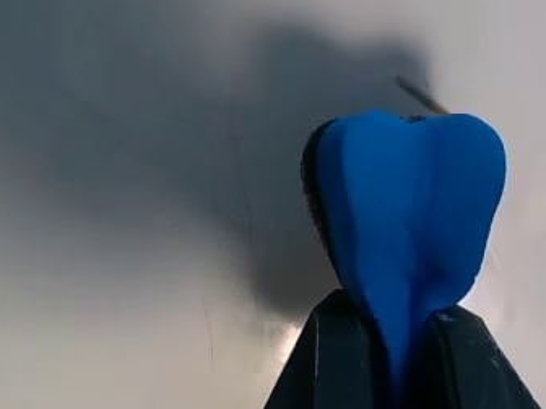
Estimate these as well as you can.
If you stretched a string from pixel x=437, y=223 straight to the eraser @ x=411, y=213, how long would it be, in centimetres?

0.5 centimetres

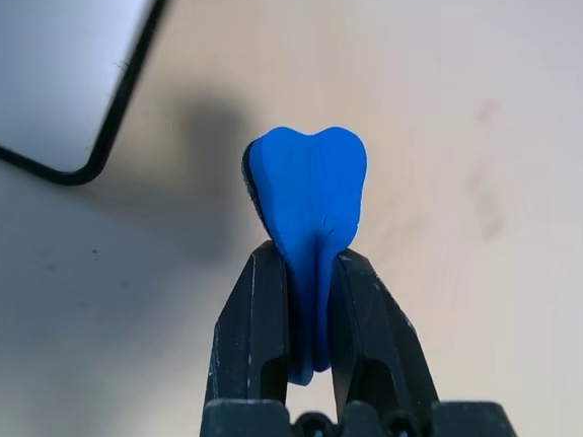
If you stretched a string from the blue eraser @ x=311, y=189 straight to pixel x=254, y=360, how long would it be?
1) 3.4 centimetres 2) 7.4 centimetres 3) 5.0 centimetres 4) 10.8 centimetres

3

